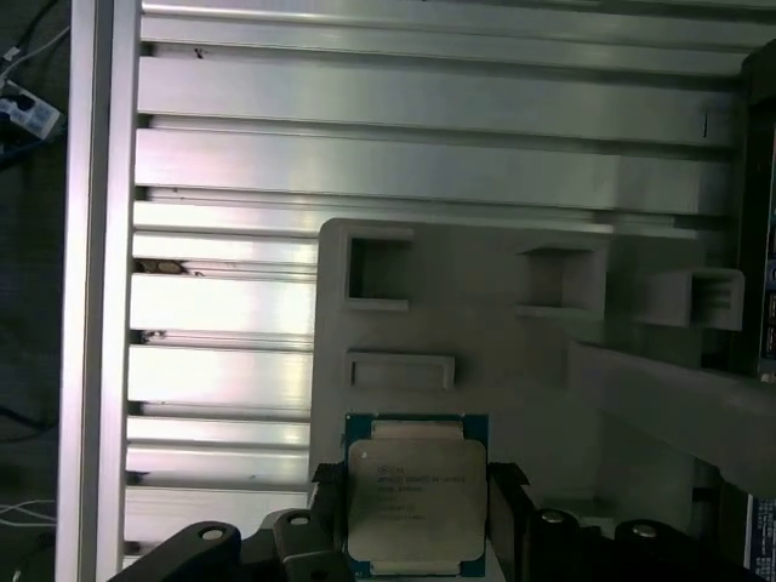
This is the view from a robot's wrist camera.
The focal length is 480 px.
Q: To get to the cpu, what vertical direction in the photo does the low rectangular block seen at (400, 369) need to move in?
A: Down
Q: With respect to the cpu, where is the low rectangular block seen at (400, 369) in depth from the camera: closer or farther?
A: Farther
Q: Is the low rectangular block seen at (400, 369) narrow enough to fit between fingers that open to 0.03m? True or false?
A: True
